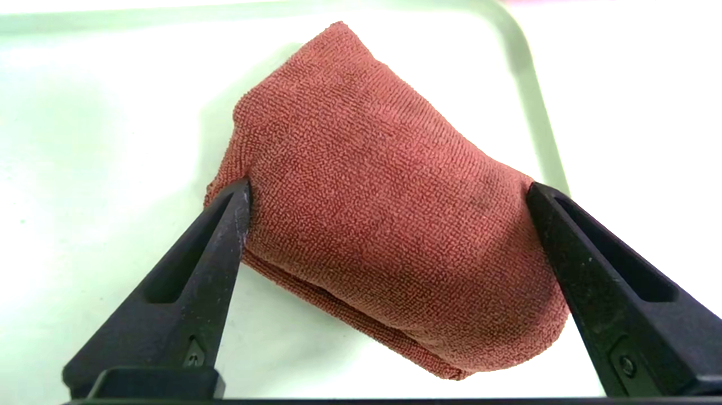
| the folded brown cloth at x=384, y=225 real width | 0.08 m |
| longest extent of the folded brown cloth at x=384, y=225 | 0.12 m |
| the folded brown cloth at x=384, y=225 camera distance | 0.11 m |
